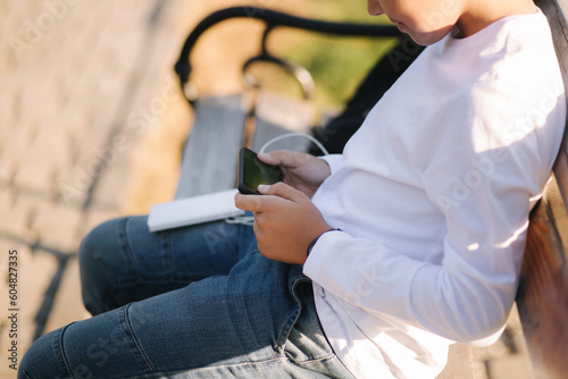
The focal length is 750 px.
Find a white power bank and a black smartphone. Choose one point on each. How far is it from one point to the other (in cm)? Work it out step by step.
White power bank: pixel (193, 210), depth ≈ 113.6 cm
Black smartphone: pixel (255, 173), depth ≈ 108.0 cm
Difference across the image ≈ 11.0 cm
Depth difference = 113.6 - 108.0 = 5.6 cm
Straight-line distance = sqrt(difference across the image^2 + depth difference^2) = sqrt(11.0^2 + 5.6^2) = 12.3 cm
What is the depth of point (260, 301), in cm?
94.6
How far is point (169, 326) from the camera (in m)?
0.952
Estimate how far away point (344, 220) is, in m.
0.964
